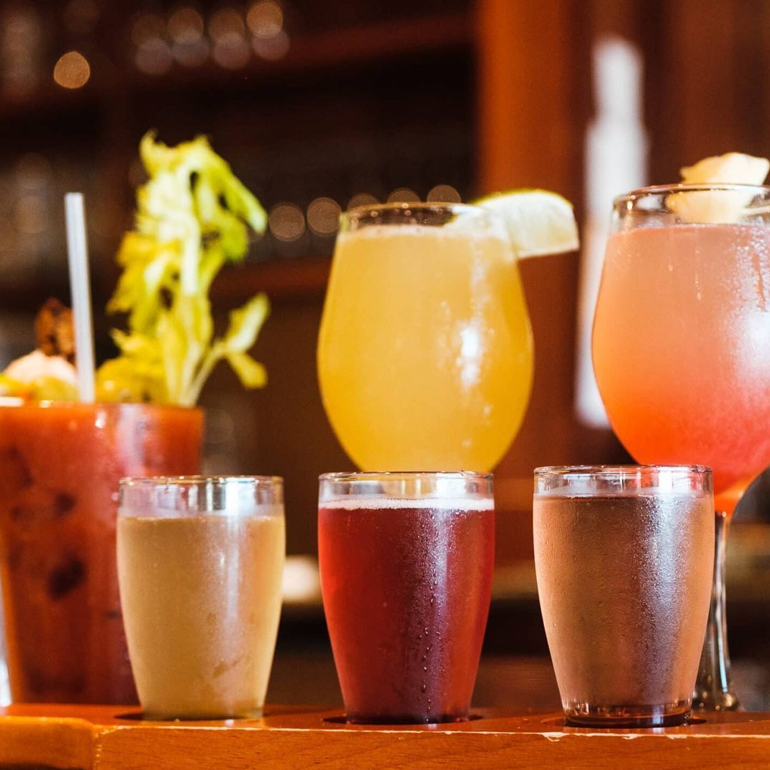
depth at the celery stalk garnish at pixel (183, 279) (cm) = 101.1
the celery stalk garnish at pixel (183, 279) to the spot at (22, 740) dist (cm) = 23.1
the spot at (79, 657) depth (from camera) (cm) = 98.8
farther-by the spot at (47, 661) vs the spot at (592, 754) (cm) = 17.7
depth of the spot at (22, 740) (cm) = 87.8
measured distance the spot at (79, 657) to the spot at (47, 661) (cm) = 1.5
